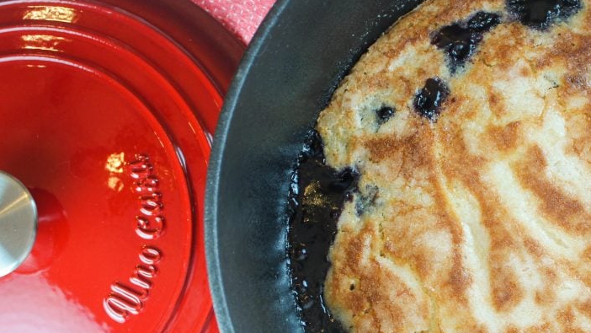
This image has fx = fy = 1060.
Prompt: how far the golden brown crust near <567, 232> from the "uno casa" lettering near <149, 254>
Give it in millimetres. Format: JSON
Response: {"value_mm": 196}

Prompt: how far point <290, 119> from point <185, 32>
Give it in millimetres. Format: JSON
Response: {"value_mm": 78}

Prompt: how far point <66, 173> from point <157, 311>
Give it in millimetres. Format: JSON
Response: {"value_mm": 77}

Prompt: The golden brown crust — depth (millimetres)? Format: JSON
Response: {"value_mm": 447}

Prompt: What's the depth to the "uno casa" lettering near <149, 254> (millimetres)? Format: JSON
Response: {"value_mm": 498}

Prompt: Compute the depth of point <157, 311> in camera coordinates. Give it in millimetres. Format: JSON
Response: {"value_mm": 500}

